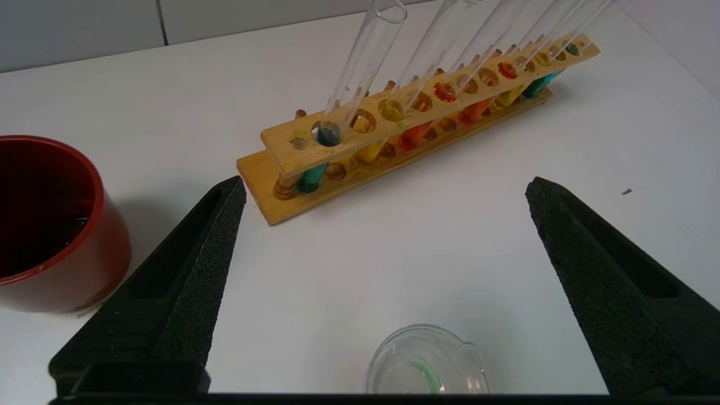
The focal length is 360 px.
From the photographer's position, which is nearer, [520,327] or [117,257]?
[117,257]

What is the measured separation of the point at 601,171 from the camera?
18.00 inches

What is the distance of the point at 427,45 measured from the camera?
219mm

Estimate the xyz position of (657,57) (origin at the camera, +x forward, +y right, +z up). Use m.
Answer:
(0.656, 0.550, 0.260)

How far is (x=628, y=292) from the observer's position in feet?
0.250

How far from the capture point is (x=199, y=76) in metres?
0.356

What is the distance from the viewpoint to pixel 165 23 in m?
0.342

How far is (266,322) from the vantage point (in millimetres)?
269

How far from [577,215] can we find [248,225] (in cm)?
25.2

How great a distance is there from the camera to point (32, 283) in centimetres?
17.4

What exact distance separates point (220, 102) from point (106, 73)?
10.2 cm

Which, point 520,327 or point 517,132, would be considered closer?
point 520,327

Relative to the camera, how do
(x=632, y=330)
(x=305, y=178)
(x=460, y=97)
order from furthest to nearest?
1. (x=460, y=97)
2. (x=305, y=178)
3. (x=632, y=330)

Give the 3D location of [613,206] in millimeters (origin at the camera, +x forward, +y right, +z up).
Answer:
(432, 309, -8)

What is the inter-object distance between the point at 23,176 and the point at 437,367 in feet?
1.000

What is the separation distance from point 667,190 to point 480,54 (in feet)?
1.275

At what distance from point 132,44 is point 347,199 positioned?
252 millimetres

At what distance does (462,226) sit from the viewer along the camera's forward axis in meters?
0.360

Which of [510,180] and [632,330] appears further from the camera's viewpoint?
[510,180]

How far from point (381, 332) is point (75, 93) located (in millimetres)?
331

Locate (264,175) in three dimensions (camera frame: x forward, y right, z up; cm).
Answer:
(31.3, -8.0, 2.1)

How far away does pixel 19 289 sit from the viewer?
173 mm

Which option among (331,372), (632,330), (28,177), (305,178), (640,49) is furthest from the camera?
(640,49)
